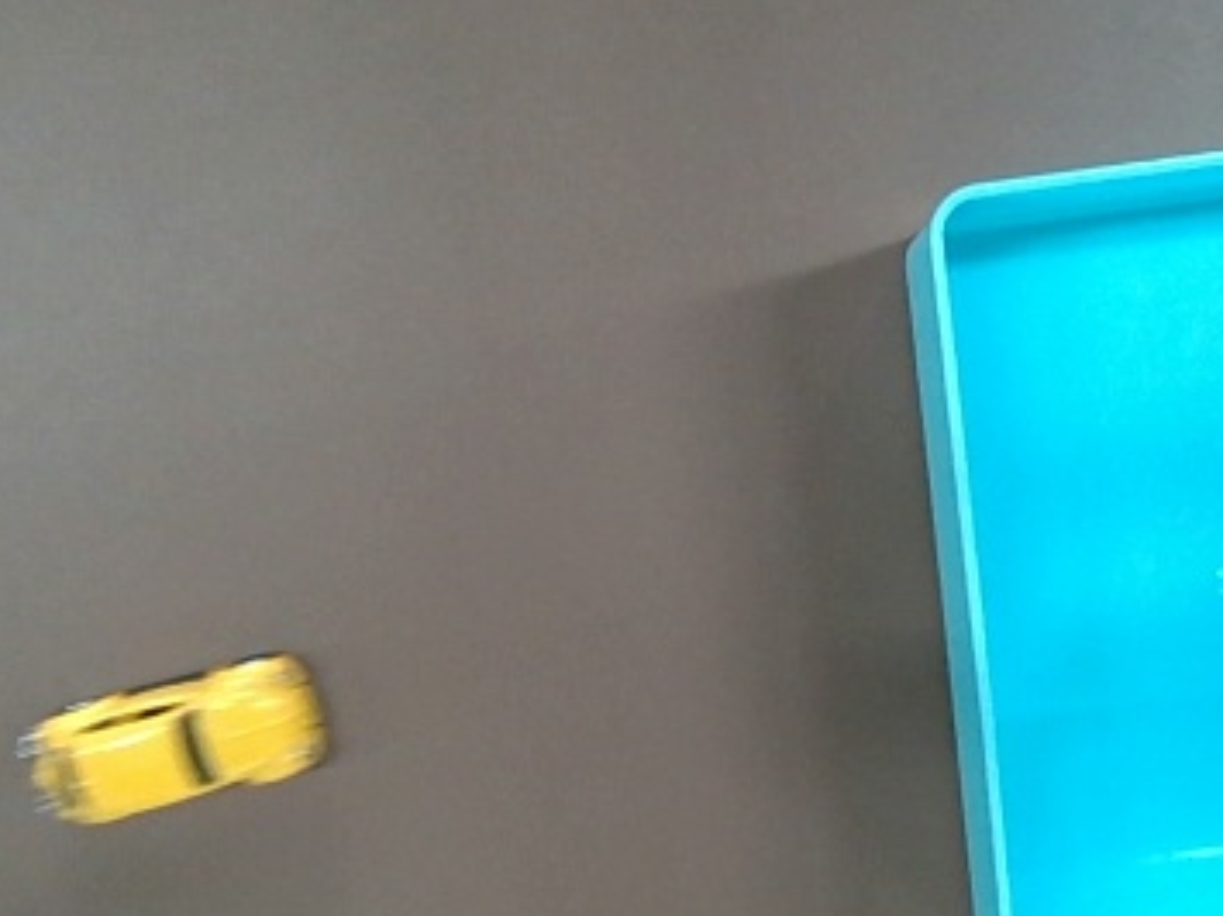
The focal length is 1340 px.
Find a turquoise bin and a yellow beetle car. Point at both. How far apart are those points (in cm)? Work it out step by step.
Turquoise bin: at (962, 614), depth ≈ 45.2 cm
Yellow beetle car: at (173, 745), depth ≈ 50.3 cm
Gap in the image plane ≈ 29.3 cm
Depth gap = 50.3 - 45.2 = 5.1 cm
Distance = √(gap in the image plane² + depth gap²) = √(29.3² + 5.1²) = 29.7 cm
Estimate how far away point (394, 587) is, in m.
0.520
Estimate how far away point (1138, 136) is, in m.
0.502
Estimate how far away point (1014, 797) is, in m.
0.537
